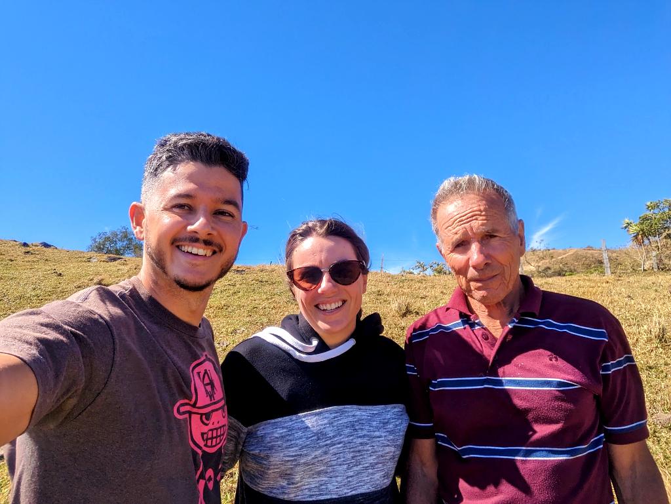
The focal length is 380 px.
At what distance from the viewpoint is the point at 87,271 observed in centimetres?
2273

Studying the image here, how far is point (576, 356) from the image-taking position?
1.90m

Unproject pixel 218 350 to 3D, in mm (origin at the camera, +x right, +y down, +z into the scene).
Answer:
(-2600, 2185, 8492)

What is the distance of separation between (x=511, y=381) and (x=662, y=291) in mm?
13336

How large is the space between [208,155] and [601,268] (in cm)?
3582

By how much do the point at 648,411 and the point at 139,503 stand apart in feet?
19.1

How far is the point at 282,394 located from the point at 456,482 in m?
1.02

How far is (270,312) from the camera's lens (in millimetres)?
12422

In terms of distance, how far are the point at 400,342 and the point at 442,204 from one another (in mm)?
5800

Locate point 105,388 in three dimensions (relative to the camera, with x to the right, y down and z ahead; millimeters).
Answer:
(-777, 461, 1292)

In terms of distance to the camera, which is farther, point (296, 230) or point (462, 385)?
point (296, 230)

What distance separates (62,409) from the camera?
1.21m

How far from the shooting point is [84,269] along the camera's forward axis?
23.4 metres

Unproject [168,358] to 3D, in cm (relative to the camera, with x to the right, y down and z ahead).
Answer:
(-70, 44, 159)

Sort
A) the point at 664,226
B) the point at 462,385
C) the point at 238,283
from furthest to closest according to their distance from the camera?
the point at 664,226 > the point at 238,283 > the point at 462,385

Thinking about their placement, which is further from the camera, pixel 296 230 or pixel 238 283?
pixel 238 283

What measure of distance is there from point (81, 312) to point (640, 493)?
2.62 m

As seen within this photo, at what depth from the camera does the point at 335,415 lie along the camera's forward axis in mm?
2021

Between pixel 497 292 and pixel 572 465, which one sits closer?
pixel 572 465

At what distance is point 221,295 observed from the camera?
50.6ft

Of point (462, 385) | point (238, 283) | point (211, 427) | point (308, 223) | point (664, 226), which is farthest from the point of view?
point (664, 226)

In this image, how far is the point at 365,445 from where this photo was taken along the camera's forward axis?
2.01m

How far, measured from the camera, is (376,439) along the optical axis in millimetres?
2045
